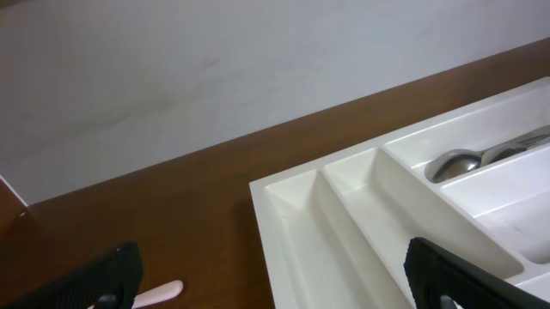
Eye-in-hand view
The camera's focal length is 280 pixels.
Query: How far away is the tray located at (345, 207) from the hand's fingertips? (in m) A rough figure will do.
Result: ~0.22 m.
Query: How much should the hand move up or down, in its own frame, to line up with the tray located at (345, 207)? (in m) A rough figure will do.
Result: 0.11 m down.
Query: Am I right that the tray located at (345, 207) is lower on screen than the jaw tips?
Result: No.
